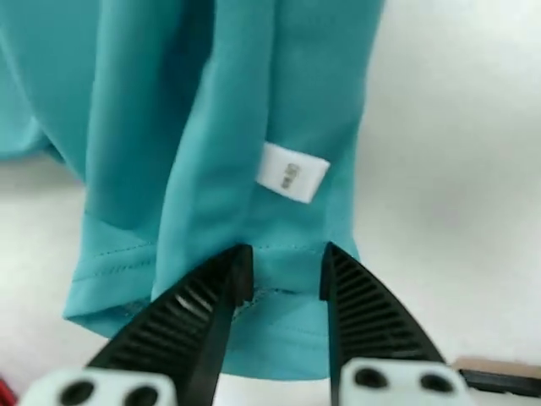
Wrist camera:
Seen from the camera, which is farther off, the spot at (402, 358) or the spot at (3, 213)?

The spot at (3, 213)

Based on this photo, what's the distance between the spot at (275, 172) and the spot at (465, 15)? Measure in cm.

Approximately 8.5 cm

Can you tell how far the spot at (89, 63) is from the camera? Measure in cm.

Approximately 12.4 cm

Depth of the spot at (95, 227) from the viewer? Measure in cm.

Approximately 14.4 cm

